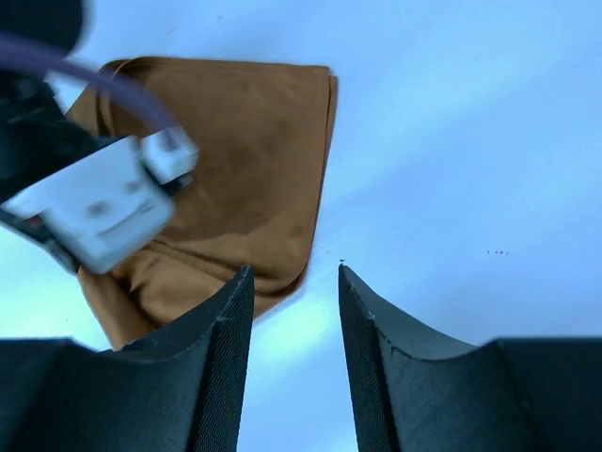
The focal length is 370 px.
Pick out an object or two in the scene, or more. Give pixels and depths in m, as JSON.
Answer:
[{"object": "napkin", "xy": [254, 161], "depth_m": 0.290}]

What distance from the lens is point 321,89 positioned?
11.08 inches

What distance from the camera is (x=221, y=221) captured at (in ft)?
0.960

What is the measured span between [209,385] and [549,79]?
11.45 inches

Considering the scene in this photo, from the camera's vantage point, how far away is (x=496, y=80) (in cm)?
25.6

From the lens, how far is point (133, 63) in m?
0.311

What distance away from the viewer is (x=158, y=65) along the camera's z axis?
30.8 centimetres

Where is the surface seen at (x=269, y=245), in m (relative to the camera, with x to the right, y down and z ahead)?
(-0.023, 0.014, 0.284)

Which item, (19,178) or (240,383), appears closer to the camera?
(240,383)

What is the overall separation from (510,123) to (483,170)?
37mm

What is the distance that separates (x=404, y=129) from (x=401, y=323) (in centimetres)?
20.4

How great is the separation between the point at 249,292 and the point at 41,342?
0.099m

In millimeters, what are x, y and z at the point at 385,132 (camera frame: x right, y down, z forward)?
(63, -70, 271)

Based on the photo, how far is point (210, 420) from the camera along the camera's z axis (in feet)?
0.243

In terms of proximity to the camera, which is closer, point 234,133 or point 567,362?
point 567,362

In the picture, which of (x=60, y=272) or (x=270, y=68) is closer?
(x=270, y=68)

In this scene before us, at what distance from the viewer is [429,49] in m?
0.267

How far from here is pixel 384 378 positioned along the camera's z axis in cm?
6.8
